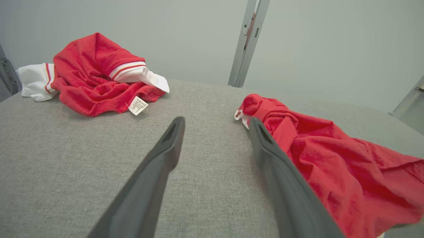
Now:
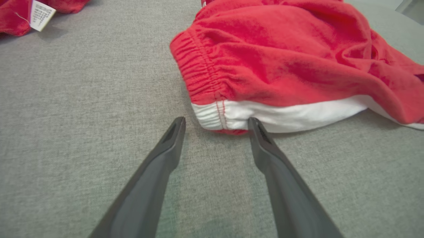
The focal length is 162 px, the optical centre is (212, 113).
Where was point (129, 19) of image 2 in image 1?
[186, 113]
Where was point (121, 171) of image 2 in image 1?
[176, 217]
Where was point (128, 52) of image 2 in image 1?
[185, 137]
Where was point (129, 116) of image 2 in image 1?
[183, 182]
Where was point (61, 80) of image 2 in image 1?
[145, 150]
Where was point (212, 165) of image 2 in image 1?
[231, 225]
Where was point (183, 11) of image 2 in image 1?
[219, 110]
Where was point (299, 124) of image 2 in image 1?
hidden
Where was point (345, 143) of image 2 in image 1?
hidden
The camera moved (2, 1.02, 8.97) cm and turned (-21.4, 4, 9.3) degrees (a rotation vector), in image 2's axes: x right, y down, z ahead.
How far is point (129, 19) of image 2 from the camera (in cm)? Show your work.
Same point in image 1: (186, 113)
Lens distortion: small
Without the rotation = (186, 113) rotated by (21.4, -4, -9.3) degrees = (167, 55)
Parallax in x = 167 - 129 = 38 px
Pixels from centre = 167 - 212 = -45 px
Depth = (focal length · move right - pixels from centre · move ahead) / parallax = (162 · 2 - (-45) · 8.97) / 38 = (324 - (-403.65)) / 38 = 727.65 / 38 = 19.1 cm
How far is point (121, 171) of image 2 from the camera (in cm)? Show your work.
Same point in image 1: (176, 217)
Lens distortion: small
Without the rotation = (176, 217) rotated by (21.4, -4, -9.3) degrees = (181, 151)
Parallax in x = 181 - 121 = 60 px
Pixels from centre = 181 - 212 = -31 px
Depth = (focal length · move right - pixels from centre · move ahead) / parallax = (162 · 2 - (-31) · 8.97) / 60 = (324 - (-278.07)) / 60 = 602.07 / 60 = 10.0 cm
